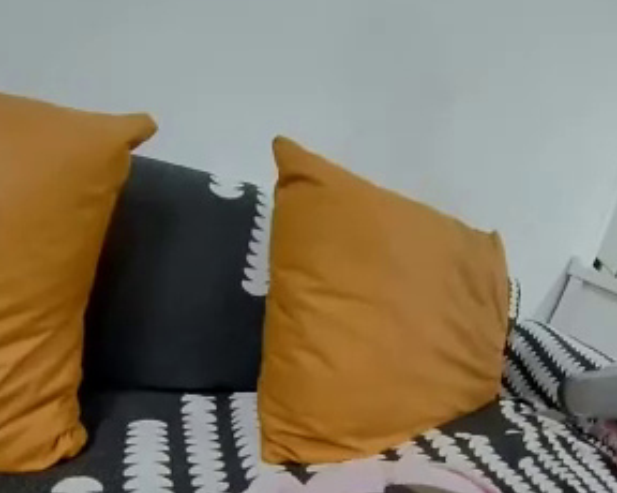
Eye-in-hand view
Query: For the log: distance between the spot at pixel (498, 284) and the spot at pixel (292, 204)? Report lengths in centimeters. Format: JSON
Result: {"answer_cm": 37}
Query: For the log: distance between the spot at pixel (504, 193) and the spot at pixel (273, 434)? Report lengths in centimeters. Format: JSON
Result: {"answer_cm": 75}
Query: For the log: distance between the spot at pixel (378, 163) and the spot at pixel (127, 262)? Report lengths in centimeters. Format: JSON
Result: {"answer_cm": 43}
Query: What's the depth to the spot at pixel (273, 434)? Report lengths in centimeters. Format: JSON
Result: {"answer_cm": 32}
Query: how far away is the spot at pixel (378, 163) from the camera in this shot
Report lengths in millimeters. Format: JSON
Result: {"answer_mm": 587}
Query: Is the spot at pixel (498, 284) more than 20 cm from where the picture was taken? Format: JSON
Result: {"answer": true}
